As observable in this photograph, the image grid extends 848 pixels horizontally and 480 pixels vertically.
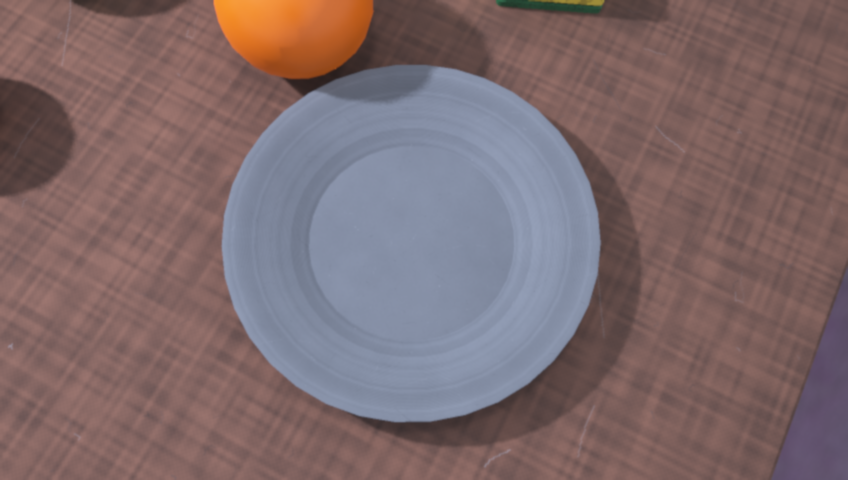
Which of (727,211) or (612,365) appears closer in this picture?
(612,365)

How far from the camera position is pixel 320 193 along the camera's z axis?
1.195 feet

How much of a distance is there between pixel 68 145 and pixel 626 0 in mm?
303

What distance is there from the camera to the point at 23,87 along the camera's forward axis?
1.272 ft

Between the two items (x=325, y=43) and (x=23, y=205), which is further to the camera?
(x=23, y=205)

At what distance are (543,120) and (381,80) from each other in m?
0.082

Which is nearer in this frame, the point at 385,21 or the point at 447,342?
the point at 447,342

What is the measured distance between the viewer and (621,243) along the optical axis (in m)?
0.361

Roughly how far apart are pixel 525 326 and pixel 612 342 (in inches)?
1.73

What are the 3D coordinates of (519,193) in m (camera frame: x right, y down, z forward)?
(0.046, -0.023, 0.361)

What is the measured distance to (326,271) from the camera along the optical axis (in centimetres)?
35.2

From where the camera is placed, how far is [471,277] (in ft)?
1.153

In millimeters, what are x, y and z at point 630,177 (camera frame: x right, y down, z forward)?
(103, -31, 373)

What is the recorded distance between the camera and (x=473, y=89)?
0.369 metres

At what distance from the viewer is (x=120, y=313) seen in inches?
13.75

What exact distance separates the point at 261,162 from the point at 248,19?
0.066m

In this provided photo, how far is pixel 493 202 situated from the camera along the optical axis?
364 mm
